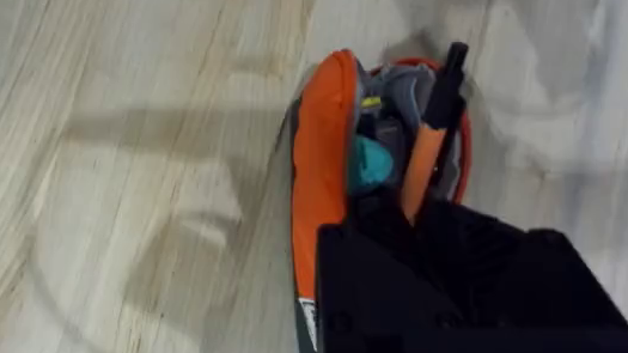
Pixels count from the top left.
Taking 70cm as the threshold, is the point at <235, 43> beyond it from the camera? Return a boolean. false
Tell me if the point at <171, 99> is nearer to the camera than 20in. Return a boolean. true
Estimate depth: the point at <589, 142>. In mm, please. 357
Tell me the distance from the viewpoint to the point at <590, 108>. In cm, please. 35.8
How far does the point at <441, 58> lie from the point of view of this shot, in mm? 335
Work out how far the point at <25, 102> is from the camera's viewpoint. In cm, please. 28.0
